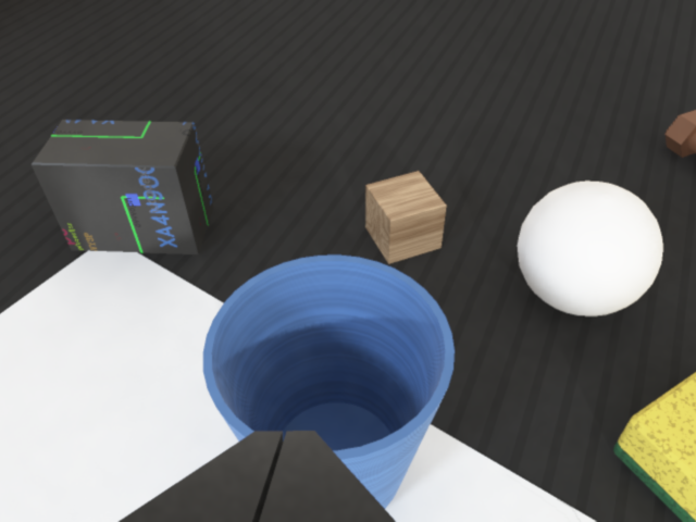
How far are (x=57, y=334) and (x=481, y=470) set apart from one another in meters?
0.22

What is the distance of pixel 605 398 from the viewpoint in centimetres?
28.7

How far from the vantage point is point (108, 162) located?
315mm

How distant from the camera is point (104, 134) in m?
0.33

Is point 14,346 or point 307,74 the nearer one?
point 14,346

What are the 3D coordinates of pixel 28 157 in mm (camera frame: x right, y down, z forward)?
(-222, -72, 428)

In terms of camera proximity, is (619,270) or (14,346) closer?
(619,270)

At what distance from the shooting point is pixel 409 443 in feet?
0.63

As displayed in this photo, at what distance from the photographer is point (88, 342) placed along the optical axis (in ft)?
1.03

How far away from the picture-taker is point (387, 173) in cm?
40.8

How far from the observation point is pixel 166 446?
27.2 centimetres

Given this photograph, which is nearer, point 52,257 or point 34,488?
point 34,488

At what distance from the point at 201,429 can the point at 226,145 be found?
0.729 ft

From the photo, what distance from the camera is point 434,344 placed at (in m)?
0.22

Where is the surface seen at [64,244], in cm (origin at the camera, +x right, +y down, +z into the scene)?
(-16.8, -1.0, 36.6)

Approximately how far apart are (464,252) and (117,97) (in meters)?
0.30

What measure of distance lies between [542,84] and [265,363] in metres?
0.35

